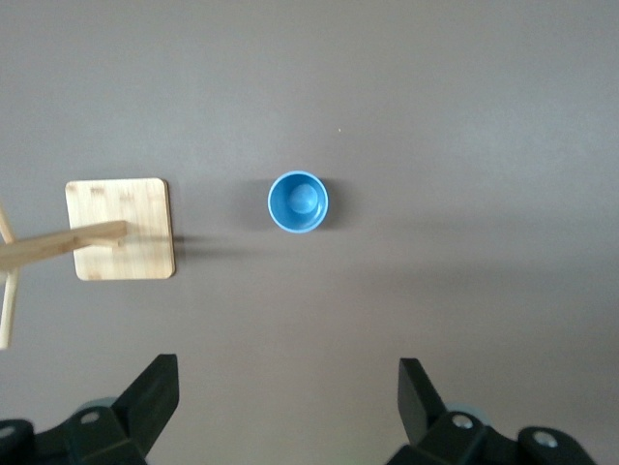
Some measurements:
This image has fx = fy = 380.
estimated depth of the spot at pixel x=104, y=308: 63 cm
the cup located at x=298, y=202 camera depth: 58 cm
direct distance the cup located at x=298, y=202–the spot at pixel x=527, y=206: 36 cm
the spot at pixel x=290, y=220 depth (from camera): 55 cm
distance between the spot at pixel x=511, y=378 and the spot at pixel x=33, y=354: 82 cm
